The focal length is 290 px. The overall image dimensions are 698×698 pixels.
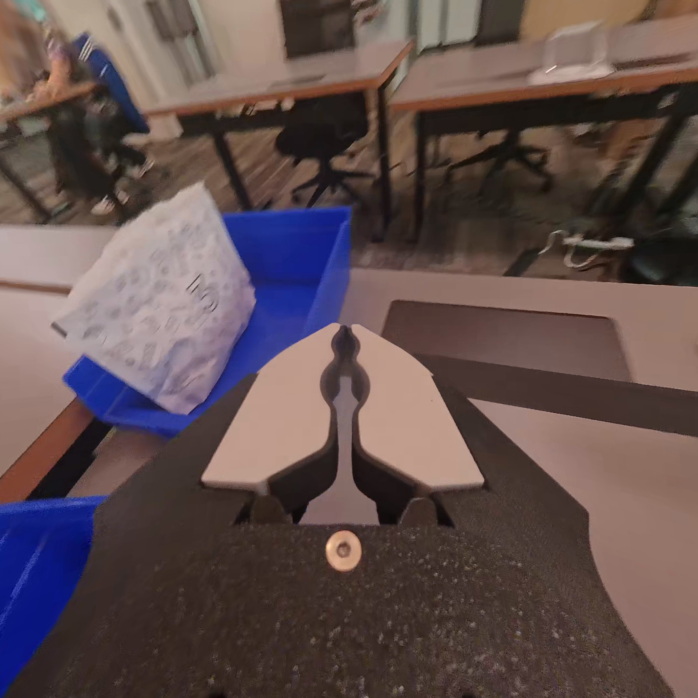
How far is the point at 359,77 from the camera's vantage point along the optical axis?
112.4 cm

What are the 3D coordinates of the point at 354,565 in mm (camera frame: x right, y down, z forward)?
(1, 36, 48)

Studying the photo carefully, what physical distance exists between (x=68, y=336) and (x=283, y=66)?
2.11m

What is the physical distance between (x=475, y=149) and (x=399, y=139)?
0.77 metres

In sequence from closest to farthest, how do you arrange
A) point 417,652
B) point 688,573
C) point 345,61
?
1. point 417,652
2. point 688,573
3. point 345,61

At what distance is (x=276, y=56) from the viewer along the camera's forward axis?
11.530 feet

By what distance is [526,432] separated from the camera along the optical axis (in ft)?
0.89

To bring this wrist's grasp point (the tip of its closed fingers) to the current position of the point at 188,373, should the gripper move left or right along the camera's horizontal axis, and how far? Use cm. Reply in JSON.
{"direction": "left", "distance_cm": 17.5}

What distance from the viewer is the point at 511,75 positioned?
112.0 centimetres

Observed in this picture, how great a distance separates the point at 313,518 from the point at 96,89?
385.6 cm

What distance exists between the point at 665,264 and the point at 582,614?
1.78 meters

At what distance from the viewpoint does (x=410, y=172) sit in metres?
2.29

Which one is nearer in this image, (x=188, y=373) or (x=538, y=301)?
(x=188, y=373)

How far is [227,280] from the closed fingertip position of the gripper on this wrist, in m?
0.27

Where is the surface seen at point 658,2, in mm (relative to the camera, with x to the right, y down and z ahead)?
(1646, -1841, 1556)

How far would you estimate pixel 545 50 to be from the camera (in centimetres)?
125.6

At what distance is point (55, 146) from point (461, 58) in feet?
10.29

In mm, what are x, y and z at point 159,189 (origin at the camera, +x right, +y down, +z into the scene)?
(-1919, -1618, 2965)

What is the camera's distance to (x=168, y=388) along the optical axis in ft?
1.00

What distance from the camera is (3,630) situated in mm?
191

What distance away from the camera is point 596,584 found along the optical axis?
4.9 centimetres

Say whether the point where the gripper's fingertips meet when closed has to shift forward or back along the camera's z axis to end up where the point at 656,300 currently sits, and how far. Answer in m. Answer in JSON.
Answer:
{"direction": "forward", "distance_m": 0.196}

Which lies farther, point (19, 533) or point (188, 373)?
point (188, 373)

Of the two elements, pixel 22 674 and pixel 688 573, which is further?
pixel 688 573

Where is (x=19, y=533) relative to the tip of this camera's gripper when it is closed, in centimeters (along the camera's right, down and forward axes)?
(-23.3, 14.0, 6.5)

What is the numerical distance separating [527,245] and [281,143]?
153.6 cm

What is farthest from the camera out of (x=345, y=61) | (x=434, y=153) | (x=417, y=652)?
(x=434, y=153)
